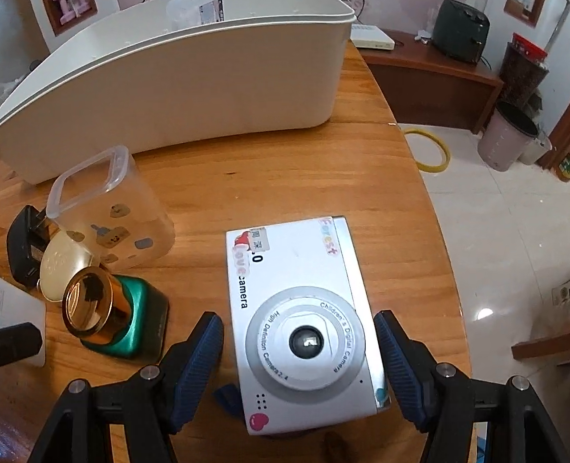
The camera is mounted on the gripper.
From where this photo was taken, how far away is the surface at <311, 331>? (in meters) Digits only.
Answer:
0.094
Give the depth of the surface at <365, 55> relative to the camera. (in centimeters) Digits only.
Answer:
83.5
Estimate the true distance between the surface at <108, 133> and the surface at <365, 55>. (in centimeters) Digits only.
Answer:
99.0
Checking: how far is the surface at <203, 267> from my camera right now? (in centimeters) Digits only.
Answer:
13.5
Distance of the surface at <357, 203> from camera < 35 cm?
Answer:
Yes
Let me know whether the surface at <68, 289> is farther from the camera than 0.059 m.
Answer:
Yes
